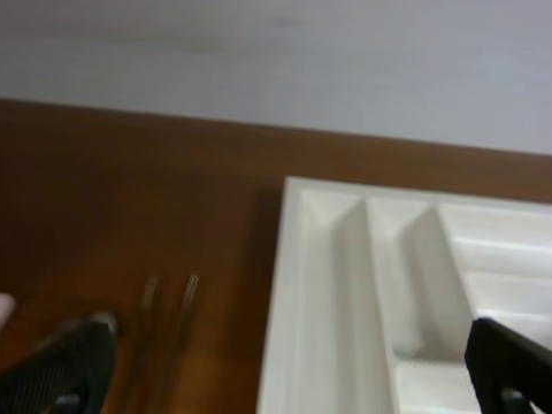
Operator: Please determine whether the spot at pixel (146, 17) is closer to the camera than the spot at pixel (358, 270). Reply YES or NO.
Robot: NO.
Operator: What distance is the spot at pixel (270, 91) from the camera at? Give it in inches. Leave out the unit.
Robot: 23.9
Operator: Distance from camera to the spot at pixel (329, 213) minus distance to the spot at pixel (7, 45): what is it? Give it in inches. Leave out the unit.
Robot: -6.6
